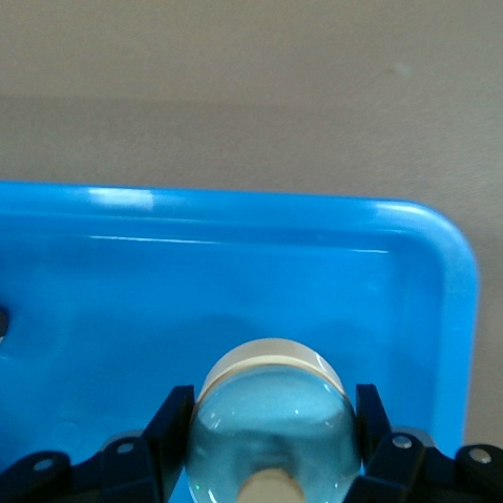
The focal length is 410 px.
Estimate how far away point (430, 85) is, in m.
0.189
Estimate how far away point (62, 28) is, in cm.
19.1
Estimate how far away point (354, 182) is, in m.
0.195
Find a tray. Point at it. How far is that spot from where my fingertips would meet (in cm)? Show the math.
Where the fingertips would meet: at (273, 401), depth: about 16.4 cm
Tray: at (126, 286), depth: about 20.2 cm
Ahead = object depth - fingertip depth = 20.2 - 16.4 = 3.8 cm
Right of the fingertips: about -7.6 cm
Down from the fingertips: about -4.4 cm
Distance = sqrt(ahead^2 + right^2 + down^2) = sqrt(3.8^2 + (-7.6)^2 + (-4.4)^2) = 9.6 cm
